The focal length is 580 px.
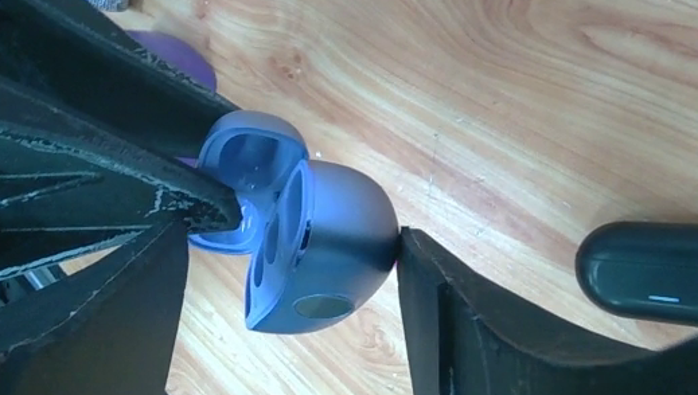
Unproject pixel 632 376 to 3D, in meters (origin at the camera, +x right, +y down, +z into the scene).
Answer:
(0.022, 0.014, 0.047)

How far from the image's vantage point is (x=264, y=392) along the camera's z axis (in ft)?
1.272

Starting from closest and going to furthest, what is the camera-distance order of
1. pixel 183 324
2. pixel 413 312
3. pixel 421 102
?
pixel 413 312 → pixel 421 102 → pixel 183 324

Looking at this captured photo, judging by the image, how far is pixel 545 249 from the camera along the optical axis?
0.903 feet

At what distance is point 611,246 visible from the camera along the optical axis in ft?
0.787

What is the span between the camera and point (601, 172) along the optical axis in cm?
25.8

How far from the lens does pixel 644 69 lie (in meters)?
0.243

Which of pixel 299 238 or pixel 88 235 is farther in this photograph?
pixel 88 235

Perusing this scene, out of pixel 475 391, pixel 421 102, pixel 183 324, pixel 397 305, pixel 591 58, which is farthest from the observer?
pixel 183 324

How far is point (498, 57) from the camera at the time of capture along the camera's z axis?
0.275 metres

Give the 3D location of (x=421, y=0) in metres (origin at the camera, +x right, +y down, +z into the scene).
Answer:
(0.037, -0.101, 0.292)

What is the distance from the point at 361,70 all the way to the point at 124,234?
0.644 ft

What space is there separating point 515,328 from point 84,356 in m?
0.061

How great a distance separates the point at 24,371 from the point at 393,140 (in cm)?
25.9

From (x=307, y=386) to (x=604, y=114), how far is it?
0.234m

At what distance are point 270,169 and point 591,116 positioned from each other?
0.553 ft

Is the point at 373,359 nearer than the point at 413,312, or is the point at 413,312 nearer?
the point at 413,312

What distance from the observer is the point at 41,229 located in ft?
0.500

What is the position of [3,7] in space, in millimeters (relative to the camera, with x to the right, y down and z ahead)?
(-86, -47, 135)

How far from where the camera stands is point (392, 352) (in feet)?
1.077

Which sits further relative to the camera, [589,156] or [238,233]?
[589,156]

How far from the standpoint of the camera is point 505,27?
0.892 ft

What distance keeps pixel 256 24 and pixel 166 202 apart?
0.787 feet
